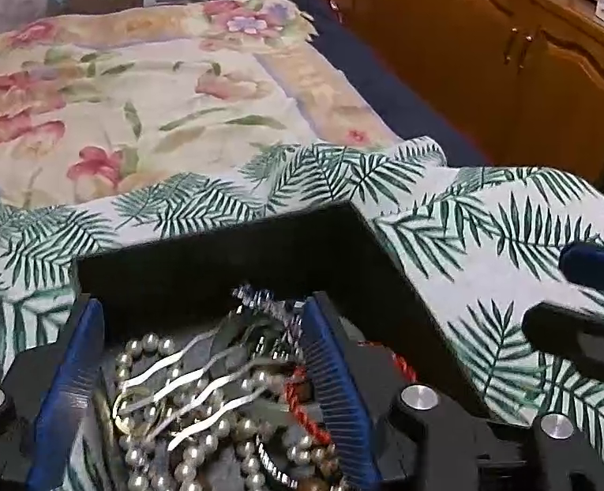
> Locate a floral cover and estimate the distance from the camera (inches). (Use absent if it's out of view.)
(46, 111), 31.6 inches
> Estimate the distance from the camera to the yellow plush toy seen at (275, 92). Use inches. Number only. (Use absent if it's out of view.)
absent
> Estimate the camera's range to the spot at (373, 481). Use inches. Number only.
2.9
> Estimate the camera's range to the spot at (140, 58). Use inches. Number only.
38.3
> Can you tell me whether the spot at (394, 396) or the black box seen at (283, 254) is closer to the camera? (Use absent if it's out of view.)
spot at (394, 396)
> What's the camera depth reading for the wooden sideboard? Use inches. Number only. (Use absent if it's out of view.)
47.6
